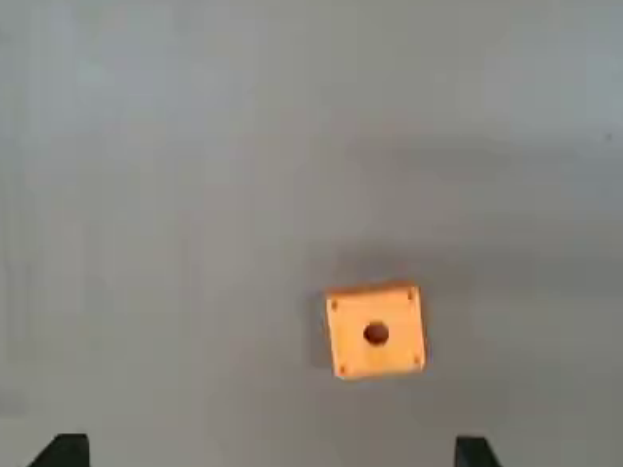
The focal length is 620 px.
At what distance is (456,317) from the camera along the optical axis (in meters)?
0.551

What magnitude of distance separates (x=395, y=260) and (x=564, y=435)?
0.236 m

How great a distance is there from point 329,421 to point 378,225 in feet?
0.614

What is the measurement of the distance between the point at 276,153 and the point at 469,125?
0.164 meters

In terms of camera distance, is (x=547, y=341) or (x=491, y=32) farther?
(x=547, y=341)

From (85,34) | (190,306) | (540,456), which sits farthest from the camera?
(540,456)

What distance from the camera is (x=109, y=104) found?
0.509 metres

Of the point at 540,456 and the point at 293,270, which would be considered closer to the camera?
the point at 293,270

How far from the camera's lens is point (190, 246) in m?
0.533

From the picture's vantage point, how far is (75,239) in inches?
20.82

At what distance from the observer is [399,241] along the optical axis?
1.763 feet

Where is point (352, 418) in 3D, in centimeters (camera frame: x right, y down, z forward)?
(3.8, 17.0, 56.6)

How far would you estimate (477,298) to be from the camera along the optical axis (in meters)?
0.549

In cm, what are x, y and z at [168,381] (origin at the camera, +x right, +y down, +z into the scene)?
(-12.9, 13.4, 55.4)

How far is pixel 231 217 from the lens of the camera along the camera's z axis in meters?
0.529

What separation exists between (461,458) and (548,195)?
0.442 metres

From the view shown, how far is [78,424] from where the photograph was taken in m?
0.560

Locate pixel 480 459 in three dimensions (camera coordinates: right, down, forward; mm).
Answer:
(34, 45, 122)

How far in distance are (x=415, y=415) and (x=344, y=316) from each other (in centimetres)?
13.2

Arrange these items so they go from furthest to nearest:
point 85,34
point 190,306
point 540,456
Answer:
1. point 540,456
2. point 190,306
3. point 85,34

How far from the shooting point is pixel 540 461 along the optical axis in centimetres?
57.9

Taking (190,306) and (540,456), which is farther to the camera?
(540,456)

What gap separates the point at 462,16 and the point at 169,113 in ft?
0.828
